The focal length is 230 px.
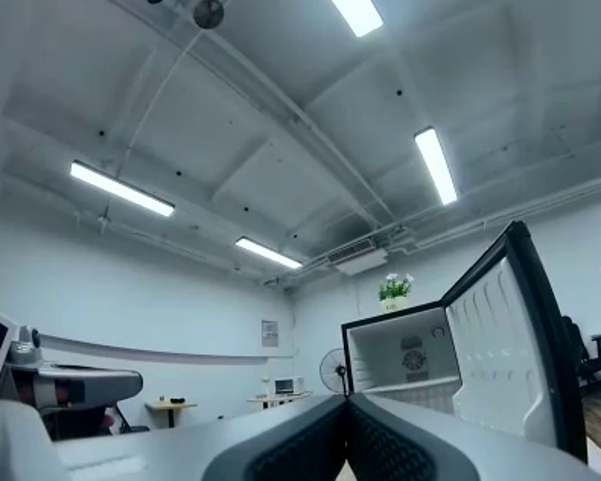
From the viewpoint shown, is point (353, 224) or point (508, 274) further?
point (353, 224)

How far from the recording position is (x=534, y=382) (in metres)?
0.192

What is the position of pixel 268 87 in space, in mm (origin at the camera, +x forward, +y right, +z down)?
(2109, -345, -1459)

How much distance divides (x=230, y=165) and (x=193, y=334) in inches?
102.68

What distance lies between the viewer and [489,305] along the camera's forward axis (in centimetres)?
35.2

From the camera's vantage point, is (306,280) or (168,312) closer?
(168,312)

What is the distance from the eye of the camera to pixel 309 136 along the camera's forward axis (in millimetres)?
2665

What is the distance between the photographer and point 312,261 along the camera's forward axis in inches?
170.01

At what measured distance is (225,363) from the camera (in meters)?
3.613

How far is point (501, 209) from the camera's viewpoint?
9.081ft

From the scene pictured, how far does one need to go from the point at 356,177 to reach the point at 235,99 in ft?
6.055

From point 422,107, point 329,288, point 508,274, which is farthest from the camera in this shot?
point 329,288

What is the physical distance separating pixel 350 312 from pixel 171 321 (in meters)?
3.148

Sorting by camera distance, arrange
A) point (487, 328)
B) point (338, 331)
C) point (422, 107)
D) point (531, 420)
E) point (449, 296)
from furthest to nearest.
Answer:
point (338, 331) → point (422, 107) → point (449, 296) → point (487, 328) → point (531, 420)

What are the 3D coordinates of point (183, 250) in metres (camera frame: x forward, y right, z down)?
(3.702, -1.907, 0.114)

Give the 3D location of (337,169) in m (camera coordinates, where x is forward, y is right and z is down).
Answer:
(3.090, 0.468, -0.962)

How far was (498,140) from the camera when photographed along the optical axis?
2.553 metres

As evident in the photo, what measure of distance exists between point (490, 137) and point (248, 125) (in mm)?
3195

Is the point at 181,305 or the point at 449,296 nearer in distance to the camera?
the point at 449,296

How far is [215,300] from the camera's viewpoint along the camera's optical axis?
13.166 ft

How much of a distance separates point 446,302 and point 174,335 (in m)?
3.826

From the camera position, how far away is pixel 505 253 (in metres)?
0.285

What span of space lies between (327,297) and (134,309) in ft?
11.467
